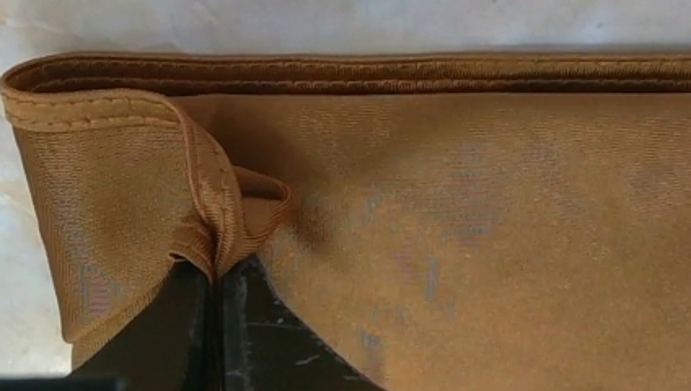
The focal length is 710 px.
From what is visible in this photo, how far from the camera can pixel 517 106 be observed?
152 millimetres

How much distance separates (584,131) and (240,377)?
0.337ft

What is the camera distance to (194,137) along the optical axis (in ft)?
0.467

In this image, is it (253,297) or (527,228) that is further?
(527,228)

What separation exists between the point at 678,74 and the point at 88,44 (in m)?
0.121

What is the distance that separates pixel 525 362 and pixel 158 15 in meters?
0.123

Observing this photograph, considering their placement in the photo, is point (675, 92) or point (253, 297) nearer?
point (253, 297)

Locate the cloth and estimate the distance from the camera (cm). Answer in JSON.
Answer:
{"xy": [496, 199], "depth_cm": 16.3}

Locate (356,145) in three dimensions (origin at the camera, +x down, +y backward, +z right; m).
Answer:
(-0.011, -0.157, 0.002)

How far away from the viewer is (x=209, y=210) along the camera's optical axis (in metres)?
0.137

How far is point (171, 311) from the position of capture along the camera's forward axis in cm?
10.0

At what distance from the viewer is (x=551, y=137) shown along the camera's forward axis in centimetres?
15.6

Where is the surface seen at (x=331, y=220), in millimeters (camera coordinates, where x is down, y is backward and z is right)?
(6, -166, -4)

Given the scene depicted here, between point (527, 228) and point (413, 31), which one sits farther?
point (527, 228)

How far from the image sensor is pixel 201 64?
0.148 meters

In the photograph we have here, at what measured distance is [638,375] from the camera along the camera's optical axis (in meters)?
0.189

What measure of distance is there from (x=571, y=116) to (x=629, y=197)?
0.94 inches

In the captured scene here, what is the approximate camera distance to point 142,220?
0.517 ft
